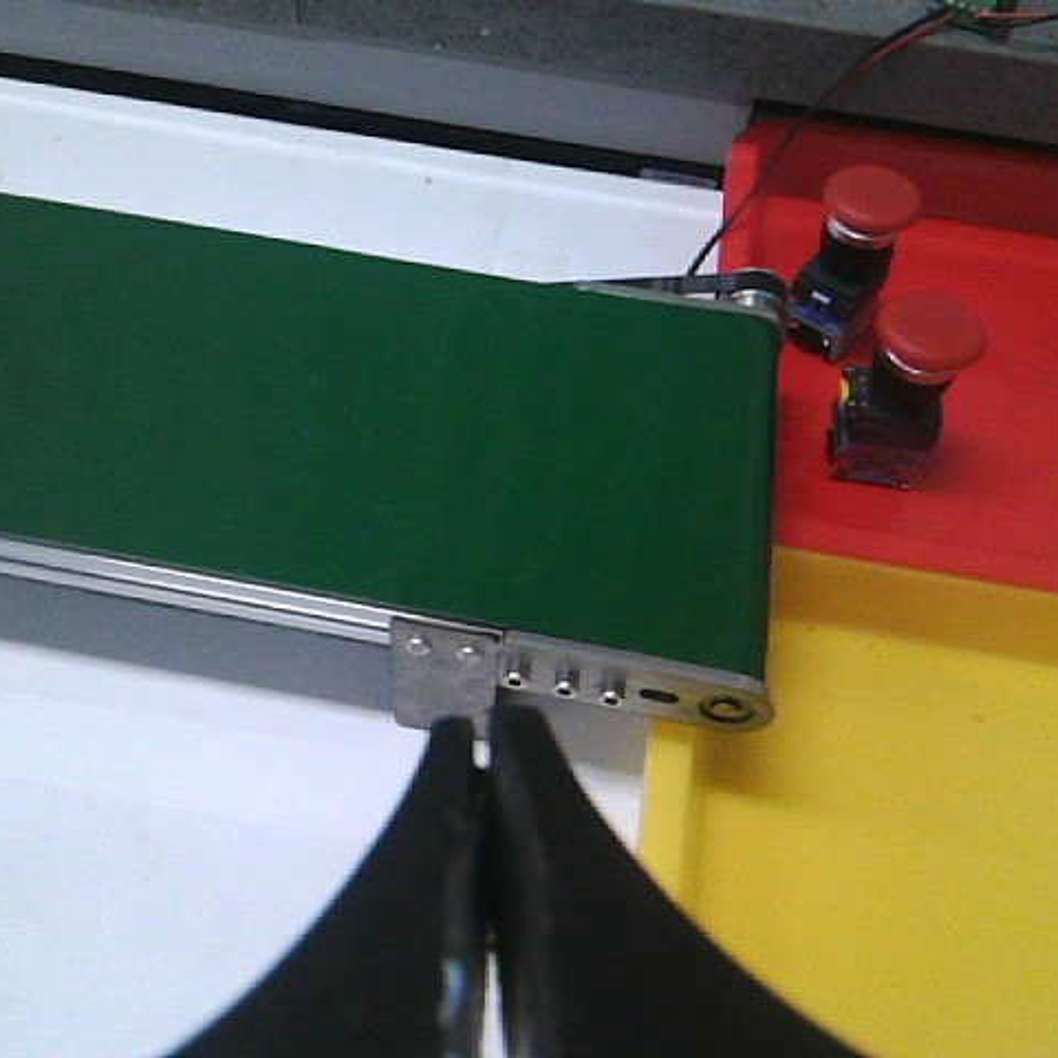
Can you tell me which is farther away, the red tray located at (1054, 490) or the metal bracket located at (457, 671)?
the red tray

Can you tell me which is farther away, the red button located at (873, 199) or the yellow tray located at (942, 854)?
the red button

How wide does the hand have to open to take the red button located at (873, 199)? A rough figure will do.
0.04 m, roughly.

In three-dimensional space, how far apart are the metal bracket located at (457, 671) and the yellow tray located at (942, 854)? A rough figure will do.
Around 0.17 m.

